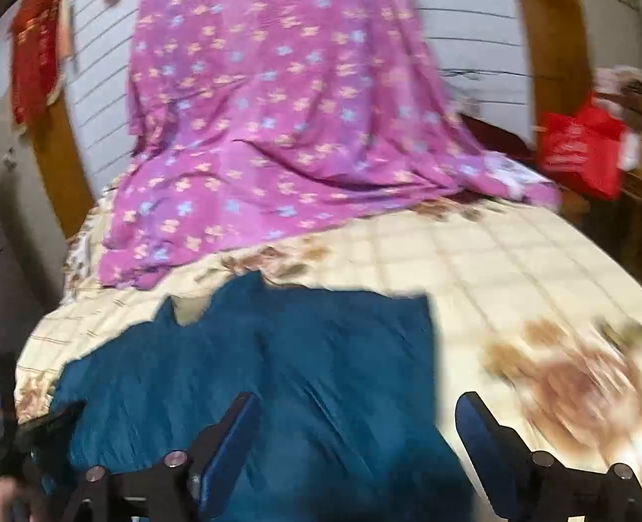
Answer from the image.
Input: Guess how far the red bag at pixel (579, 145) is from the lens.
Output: 66 centimetres.
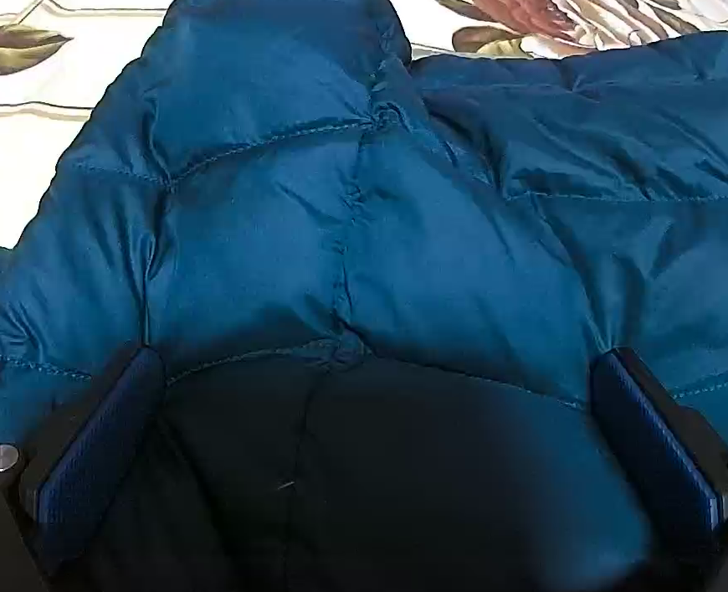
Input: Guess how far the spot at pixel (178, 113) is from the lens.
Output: 13 centimetres.
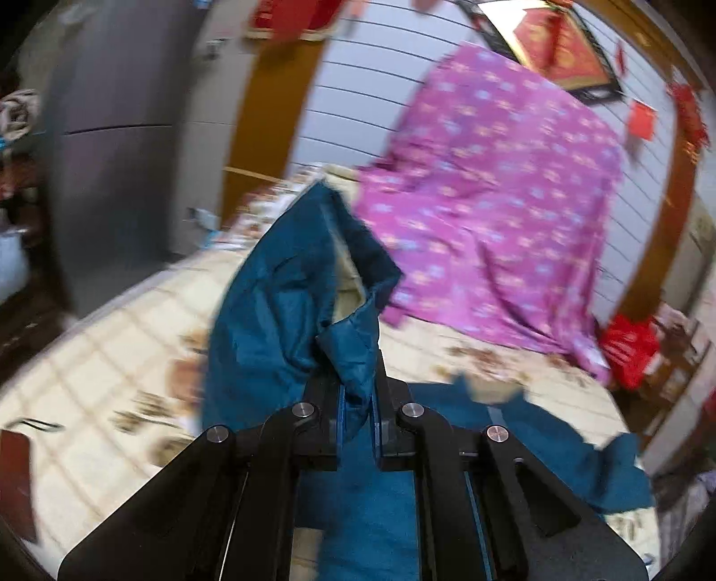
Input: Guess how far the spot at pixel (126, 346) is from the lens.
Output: 32 centimetres.
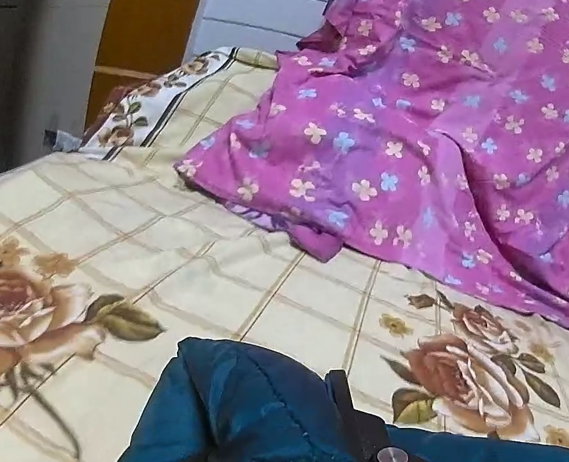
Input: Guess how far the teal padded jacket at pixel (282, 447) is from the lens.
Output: 8 centimetres.
